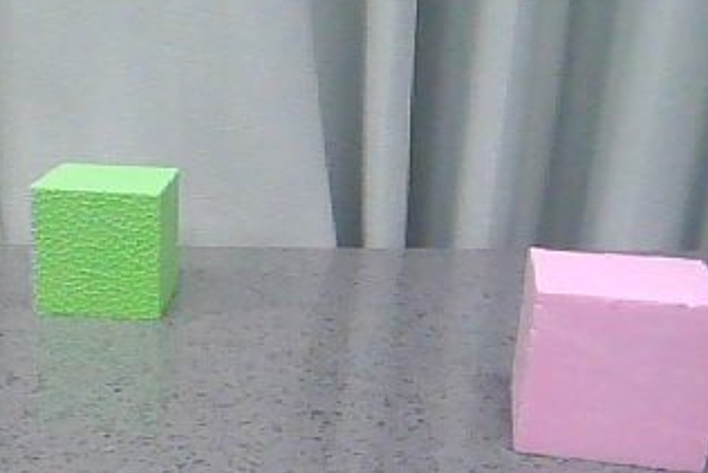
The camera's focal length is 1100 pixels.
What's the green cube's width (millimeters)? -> ~66 millimetres
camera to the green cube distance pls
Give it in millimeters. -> ~497 millimetres
